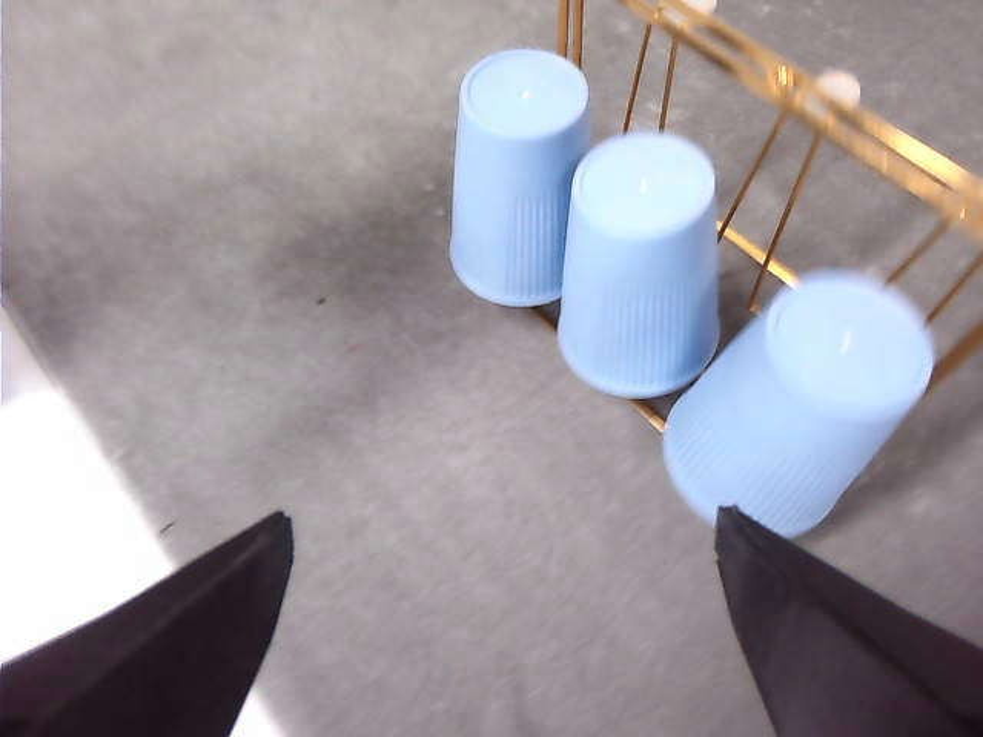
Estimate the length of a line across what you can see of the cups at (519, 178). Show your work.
Physical size: about 12.7 cm
Endpoints: (511, 306), (528, 47)
Size in pixels = sqrt((528 - 511)^2 + (306 - 47)^2) = 260 px
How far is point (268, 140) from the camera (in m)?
0.504
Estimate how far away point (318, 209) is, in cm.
47.2
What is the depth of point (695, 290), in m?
0.296
